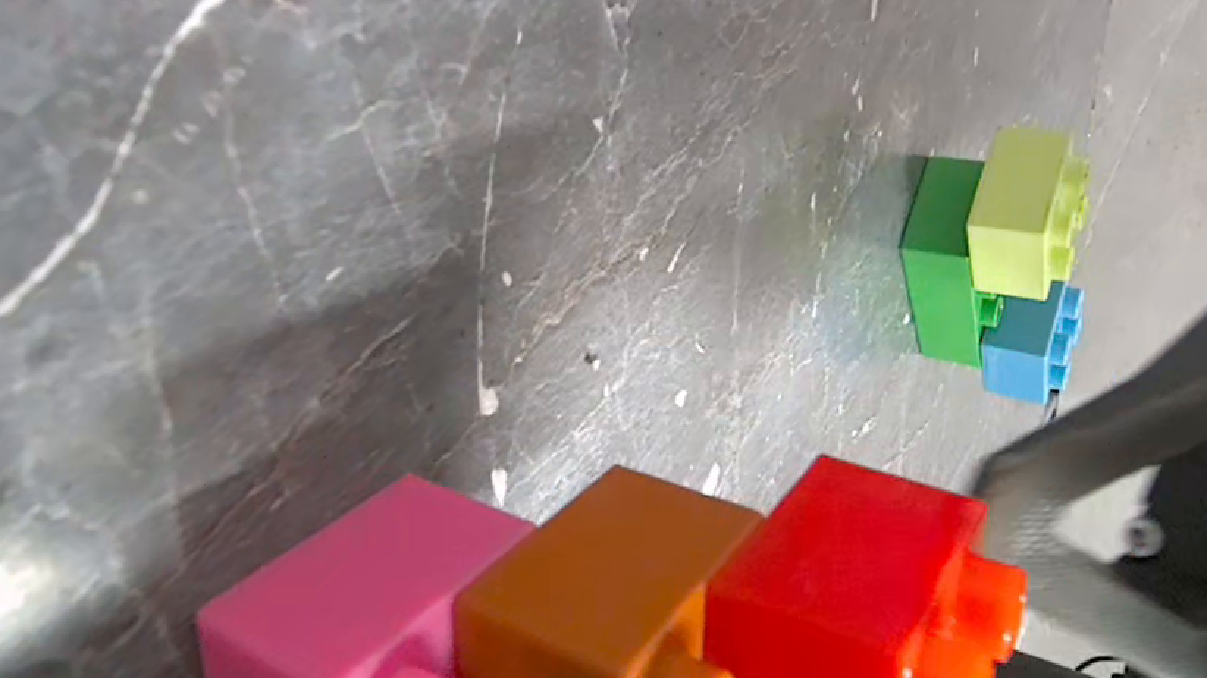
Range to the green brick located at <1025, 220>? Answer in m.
Looks like 0.263 meters.
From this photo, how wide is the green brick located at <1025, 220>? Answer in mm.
About 30 millimeters.
